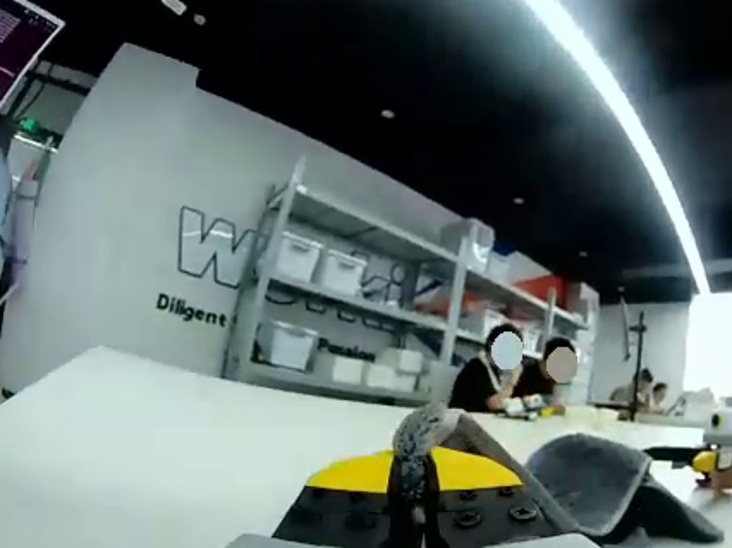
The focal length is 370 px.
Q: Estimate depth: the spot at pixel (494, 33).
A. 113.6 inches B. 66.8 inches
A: B. 66.8 inches
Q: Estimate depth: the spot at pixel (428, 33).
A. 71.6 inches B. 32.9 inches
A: A. 71.6 inches
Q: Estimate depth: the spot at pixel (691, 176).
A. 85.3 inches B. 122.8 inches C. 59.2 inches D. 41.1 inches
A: A. 85.3 inches
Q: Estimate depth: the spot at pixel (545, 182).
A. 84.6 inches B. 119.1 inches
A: B. 119.1 inches
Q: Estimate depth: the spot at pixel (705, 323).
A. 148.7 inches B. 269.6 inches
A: A. 148.7 inches
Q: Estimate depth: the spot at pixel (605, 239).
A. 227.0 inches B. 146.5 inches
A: B. 146.5 inches
